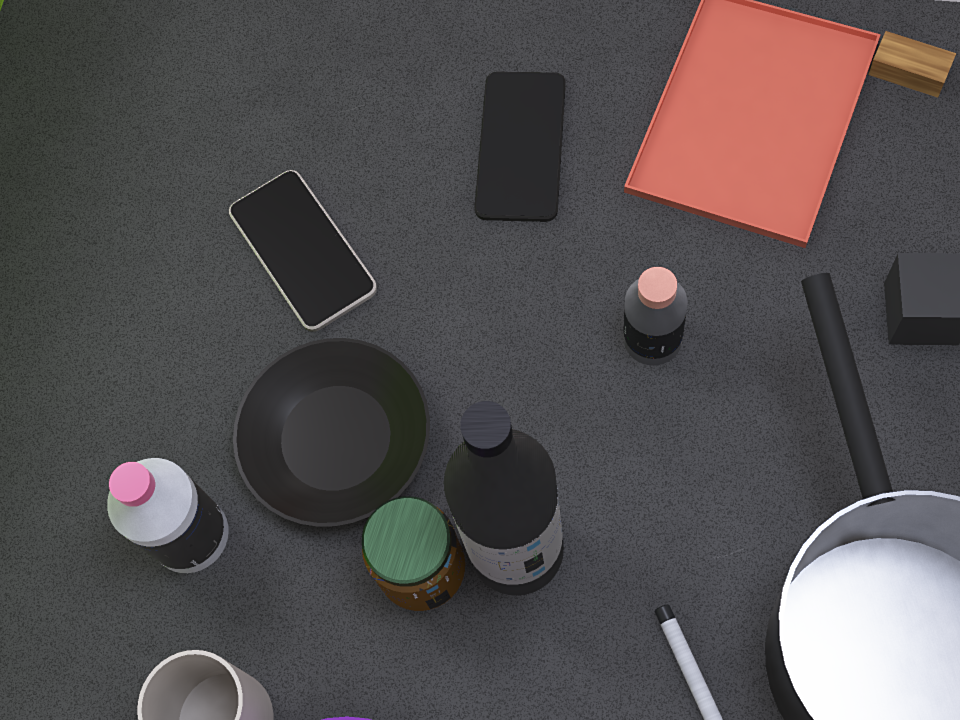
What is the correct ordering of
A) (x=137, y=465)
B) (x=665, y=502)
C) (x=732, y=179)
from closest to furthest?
(x=137, y=465)
(x=665, y=502)
(x=732, y=179)

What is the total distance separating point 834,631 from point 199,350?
0.578 meters

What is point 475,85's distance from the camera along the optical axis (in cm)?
122.2

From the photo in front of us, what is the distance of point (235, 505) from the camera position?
108.6 cm

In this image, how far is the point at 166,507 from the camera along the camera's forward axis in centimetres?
96.4

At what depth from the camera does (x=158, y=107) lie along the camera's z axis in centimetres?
124.4

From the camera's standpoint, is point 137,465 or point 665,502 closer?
point 137,465

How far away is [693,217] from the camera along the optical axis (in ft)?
3.774

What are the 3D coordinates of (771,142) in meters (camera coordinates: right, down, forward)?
(0.261, -0.194, 1.168)

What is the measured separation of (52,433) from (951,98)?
2.778 feet

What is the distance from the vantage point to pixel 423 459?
42.80 inches

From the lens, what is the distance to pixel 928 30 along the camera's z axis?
3.942ft

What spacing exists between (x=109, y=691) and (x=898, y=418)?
2.201ft

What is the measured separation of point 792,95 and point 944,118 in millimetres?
135

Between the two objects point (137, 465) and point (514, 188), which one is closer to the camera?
point (137, 465)

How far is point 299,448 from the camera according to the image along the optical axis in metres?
1.096

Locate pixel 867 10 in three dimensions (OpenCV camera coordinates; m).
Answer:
(0.360, -0.325, 1.216)
